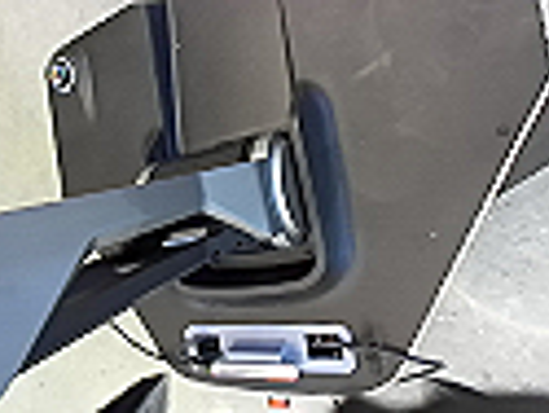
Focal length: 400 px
the surface at (419, 98) distance from lens: 39.7 cm.
closest between the surface at (344, 300) and the surface at (103, 283): The surface at (103, 283).
far object the surface at (19, 164) vs the surface at (305, 59): The surface at (19, 164).
the surface at (177, 37) z distance from camera: 56.2 cm.
the surface at (494, 85) z-depth: 37.2 cm.
d(the surface at (494, 85), the surface at (419, 98)): 6.1 cm.
d(the surface at (344, 300), the surface at (305, 59)): 26.4 cm.
